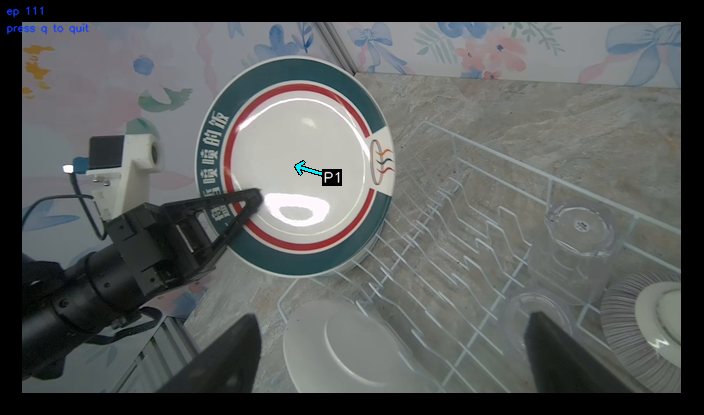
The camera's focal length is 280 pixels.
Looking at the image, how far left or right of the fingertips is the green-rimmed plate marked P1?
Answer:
left: 9.7 centimeters
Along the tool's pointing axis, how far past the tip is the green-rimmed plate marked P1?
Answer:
20.2 centimeters
